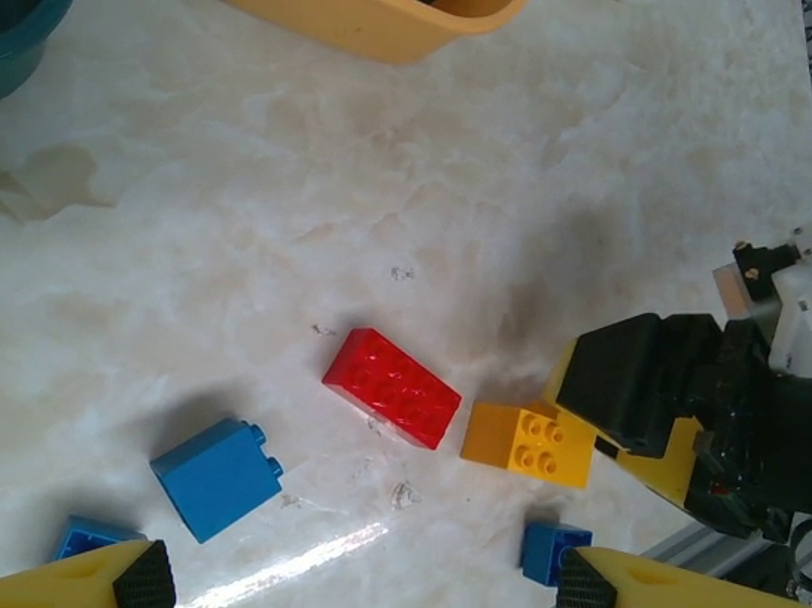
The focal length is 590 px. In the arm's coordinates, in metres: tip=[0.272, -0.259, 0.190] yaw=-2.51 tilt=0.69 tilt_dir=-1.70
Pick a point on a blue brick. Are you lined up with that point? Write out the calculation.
Blue brick: pixel (216, 473)
Going straight down, the gripper lands at: (166, 455)
Gap right in the picture: about 0.017 m
Gap up in the picture: about -0.006 m
Picture right, in the arm's axes = (cos(yaw), sin(yaw)) = (cos(-2.51), sin(-2.51)) = (-0.807, -0.590)
Picture up, in the arm's axes = (-sin(yaw), cos(yaw)) = (0.590, -0.807)
Move = gap right * picture right + gap up * picture up = 0.017 * (-0.807, -0.590) + (-0.006) * (0.590, -0.807) = (-0.017, -0.005) m
Goal = tip + move = (0.272, -0.259) + (-0.017, -0.005) = (0.255, -0.264) m
Length of the move = sqrt((-0.017)^2 + (-0.005)^2) = 0.018 m
Lined up (within 0.02 m)? 0.018 < 0.02, so yes
